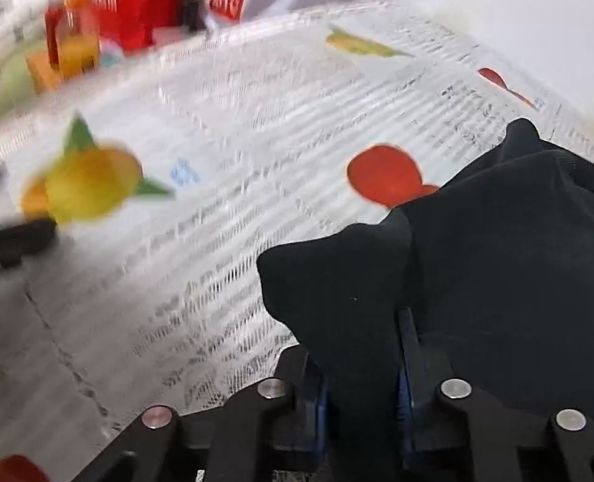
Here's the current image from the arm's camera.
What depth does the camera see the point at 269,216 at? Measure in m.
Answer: ~0.169 meters
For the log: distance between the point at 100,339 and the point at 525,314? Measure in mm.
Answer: ~171 millimeters
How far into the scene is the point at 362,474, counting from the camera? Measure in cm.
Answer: ~9.6 centimeters
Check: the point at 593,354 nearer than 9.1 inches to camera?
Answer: yep
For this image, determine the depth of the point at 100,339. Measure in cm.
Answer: ~11.9 centimeters
